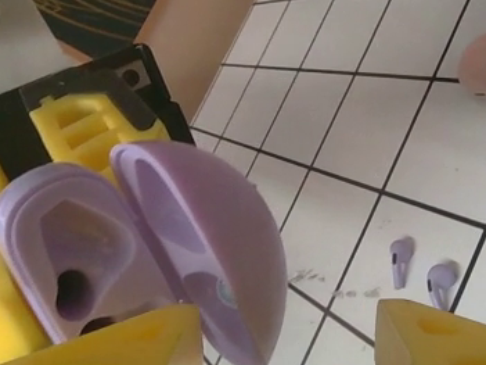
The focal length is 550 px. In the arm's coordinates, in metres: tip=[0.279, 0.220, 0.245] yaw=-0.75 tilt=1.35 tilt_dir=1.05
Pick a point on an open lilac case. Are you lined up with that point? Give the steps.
Open lilac case: pixel (180, 233)
Going straight down, the gripper lands: below the image
Offset right in the image ≈ -0.014 m
Offset up in the image ≈ 0.020 m
Image right, in the arm's axes = (cos(yaw), sin(yaw)) = (cos(-0.75), sin(-0.75)) = (0.732, -0.682)
Image up, in the arm's axes = (-sin(yaw), cos(yaw)) = (0.682, 0.732)
Move = offset right * image right + offset up * image up = -0.014 * (0.732, -0.682) + 0.020 * (0.682, 0.732) = (0.003, 0.024) m
New position = tip + move = (0.279, 0.220) + (0.003, 0.024) = (0.282, 0.244) m
Length of the move = sqrt(0.003^2 + 0.024^2) = 0.024 m
Lined up (within 0.02 m)? 0.024 >= 0.02, so no
